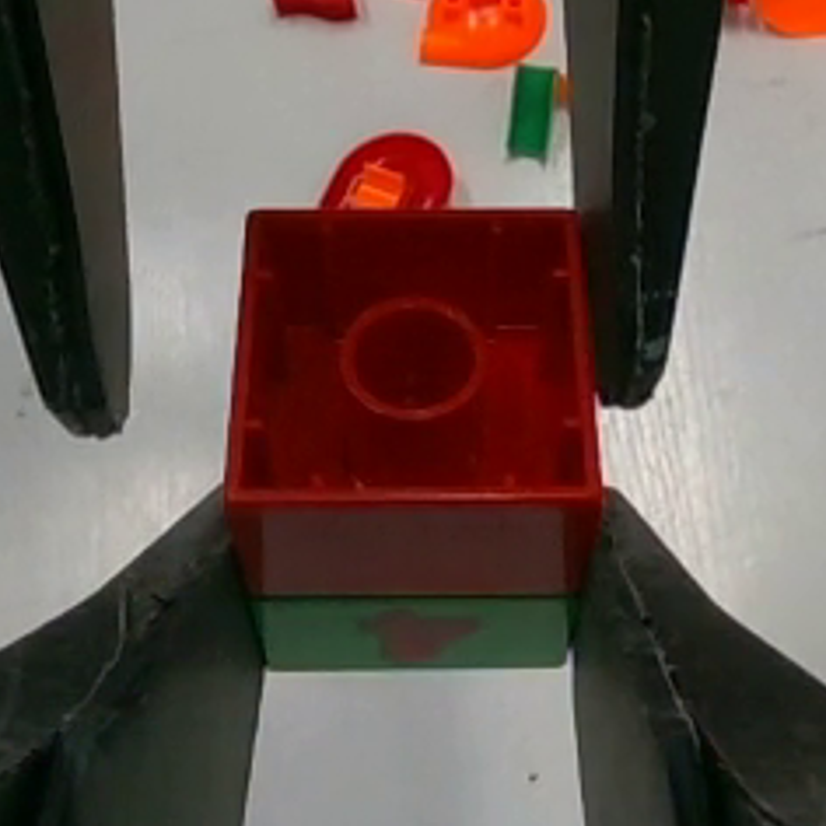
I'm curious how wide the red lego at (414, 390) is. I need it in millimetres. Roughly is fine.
about 31 mm
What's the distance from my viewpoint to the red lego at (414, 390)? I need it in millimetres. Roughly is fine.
about 127 mm
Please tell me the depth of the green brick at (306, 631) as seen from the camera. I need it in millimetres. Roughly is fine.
about 134 mm
